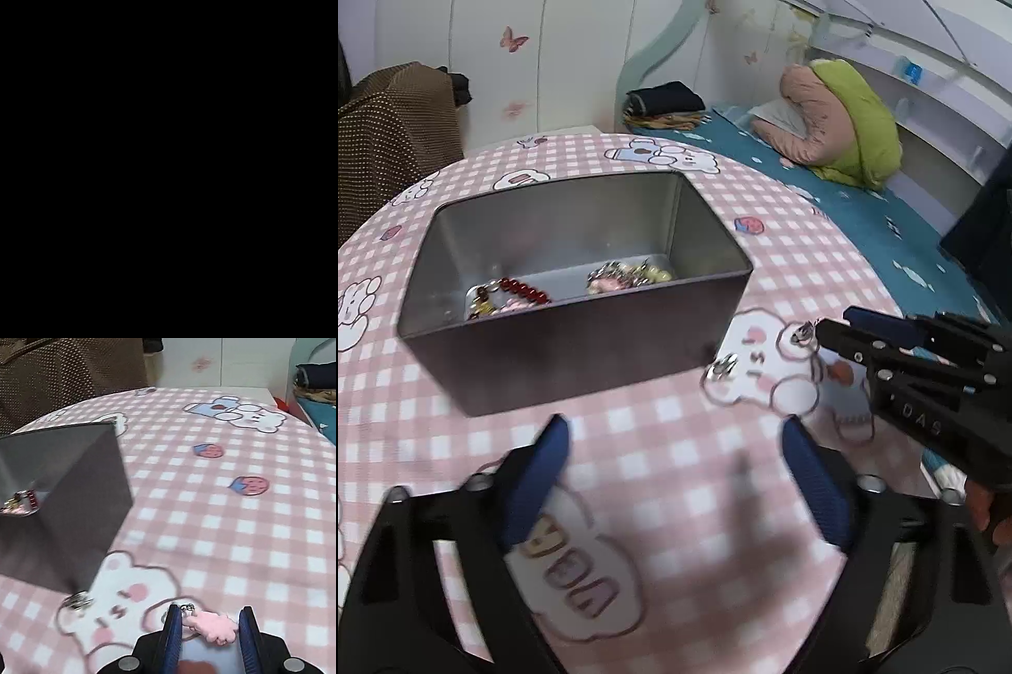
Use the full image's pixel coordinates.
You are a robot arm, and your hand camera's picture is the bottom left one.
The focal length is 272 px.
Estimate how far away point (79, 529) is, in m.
0.14
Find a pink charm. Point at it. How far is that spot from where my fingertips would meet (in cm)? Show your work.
Where the fingertips would meet: at (210, 620), depth ~ 12.9 cm
Pink charm: at (214, 626), depth ~ 12.9 cm
Ahead = object depth - fingertip depth = 12.9 - 12.9 = 0.0 cm
Right of the fingertips ~ 0.2 cm
Down from the fingertips ~ 0.3 cm
Total distance = sqrt(ahead**2 + right**2 + down**2) = sqrt(0.0**2 + 0.2**2 + 0.3**2) = 0.4 cm
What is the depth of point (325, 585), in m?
0.15
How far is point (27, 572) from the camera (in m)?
0.14
